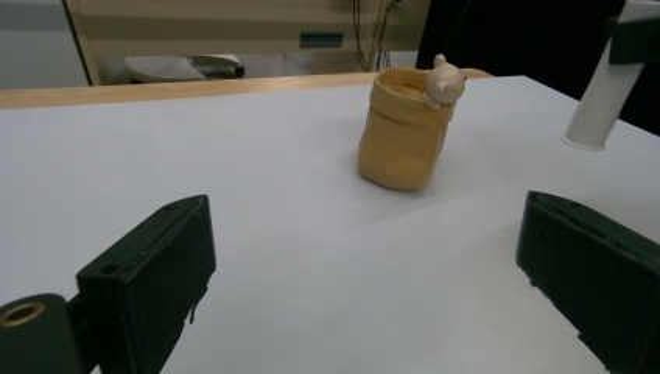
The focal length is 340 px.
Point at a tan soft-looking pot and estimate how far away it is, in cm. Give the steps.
Pixel: (403, 133)
Edge pixels: (368, 121), (444, 137)
Size in the image = sqrt((444 - 368)^2 + (137 - 121)^2) = 78 px
Actual size ≈ 5.9 cm
Depth = focal length * actual size / size in the image = 340 * 5.9 / 78 = 25.7 cm
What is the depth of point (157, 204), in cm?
23.4
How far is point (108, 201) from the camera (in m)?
0.229
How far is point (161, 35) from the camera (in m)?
1.216
